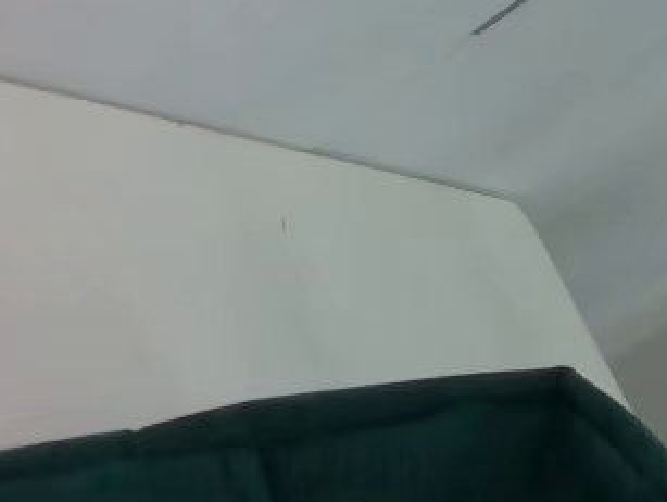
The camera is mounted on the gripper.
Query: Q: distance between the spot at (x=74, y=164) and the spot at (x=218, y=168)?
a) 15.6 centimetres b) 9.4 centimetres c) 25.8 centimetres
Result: b
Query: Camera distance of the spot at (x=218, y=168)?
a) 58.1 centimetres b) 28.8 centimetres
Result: a
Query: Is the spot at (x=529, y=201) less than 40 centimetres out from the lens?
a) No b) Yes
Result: a
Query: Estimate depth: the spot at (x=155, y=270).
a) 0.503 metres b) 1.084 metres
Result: a
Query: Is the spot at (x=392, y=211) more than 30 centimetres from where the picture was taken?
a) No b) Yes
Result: b
